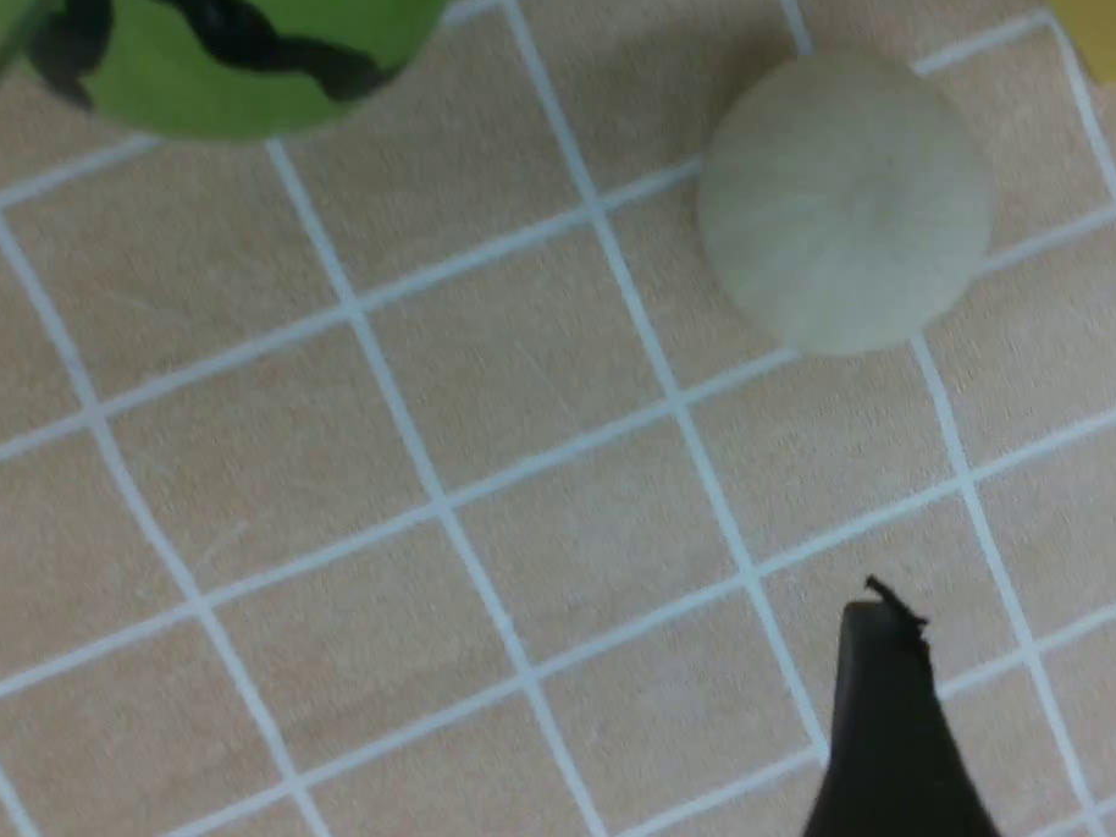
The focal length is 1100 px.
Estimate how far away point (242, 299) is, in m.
0.199
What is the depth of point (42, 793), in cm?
20.7
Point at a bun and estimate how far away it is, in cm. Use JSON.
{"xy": [845, 203], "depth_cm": 20.5}
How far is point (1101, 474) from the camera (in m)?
0.224
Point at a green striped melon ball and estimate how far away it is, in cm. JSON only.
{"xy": [193, 31], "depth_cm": 13.4}
